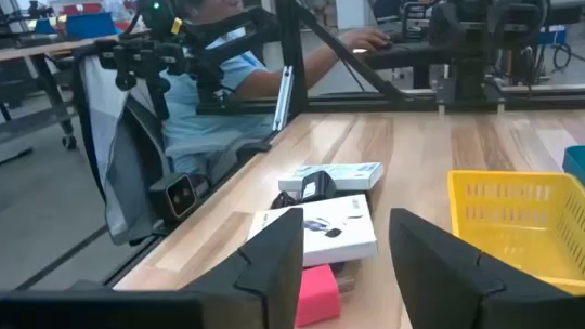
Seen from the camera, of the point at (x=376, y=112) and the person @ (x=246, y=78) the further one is the person @ (x=246, y=78).
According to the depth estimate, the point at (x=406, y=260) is 9.0 cm from the camera.
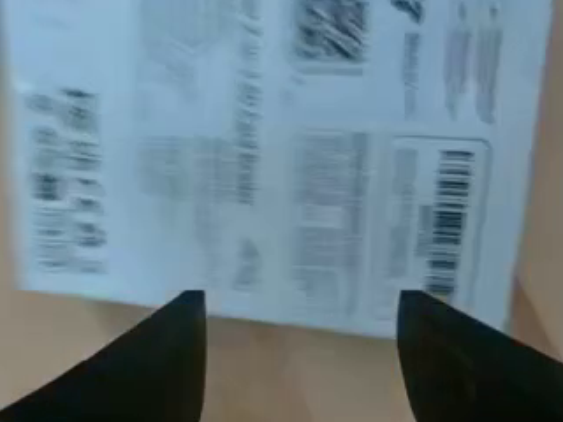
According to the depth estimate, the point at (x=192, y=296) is 10.2 cm from the camera.
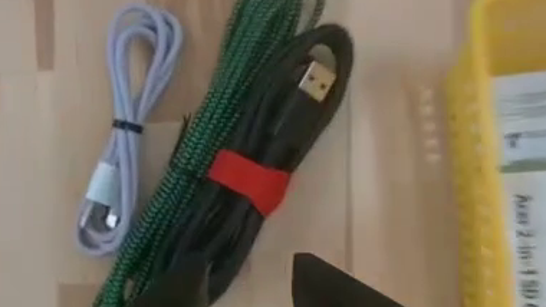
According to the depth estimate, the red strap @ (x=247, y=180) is 18.6 cm from the camera.
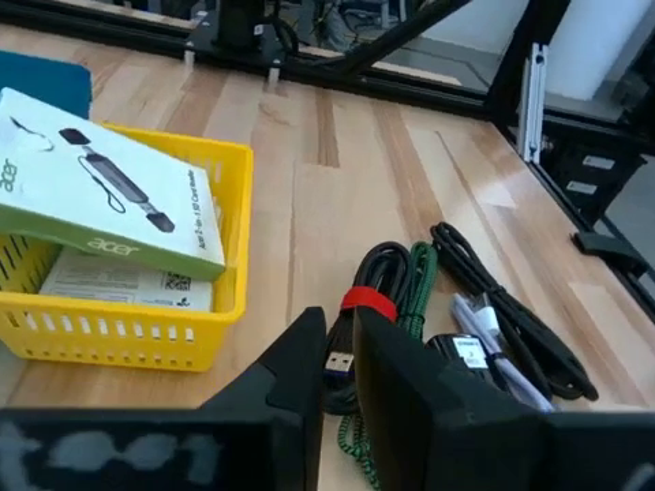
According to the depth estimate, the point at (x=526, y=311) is 28.1 cm from the camera.
